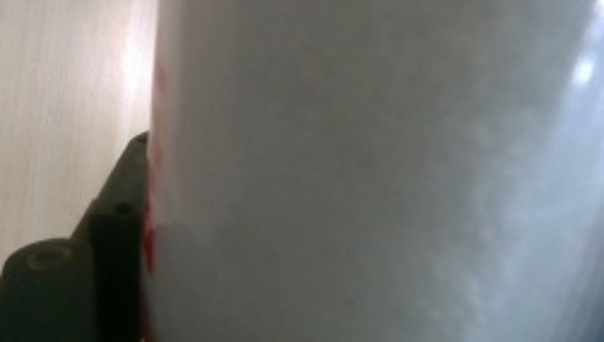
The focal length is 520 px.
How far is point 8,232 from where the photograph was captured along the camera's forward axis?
189 mm

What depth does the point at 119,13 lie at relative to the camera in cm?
22.9

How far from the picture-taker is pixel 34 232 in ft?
0.67

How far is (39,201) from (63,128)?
31 mm

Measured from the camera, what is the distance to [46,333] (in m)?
0.06

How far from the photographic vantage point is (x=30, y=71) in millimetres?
183

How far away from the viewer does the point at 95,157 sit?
23.3cm

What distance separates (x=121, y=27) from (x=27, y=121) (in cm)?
7.0

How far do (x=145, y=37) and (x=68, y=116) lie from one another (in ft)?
0.22

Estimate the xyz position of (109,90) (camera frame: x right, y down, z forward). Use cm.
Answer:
(-9.0, -3.7, 23.3)

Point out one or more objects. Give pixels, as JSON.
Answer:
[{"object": "bag", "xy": [405, 131]}]

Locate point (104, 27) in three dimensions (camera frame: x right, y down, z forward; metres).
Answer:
(-0.088, -0.064, 0.221)

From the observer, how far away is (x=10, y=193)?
186 millimetres

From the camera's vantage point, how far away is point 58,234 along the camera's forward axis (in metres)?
0.22
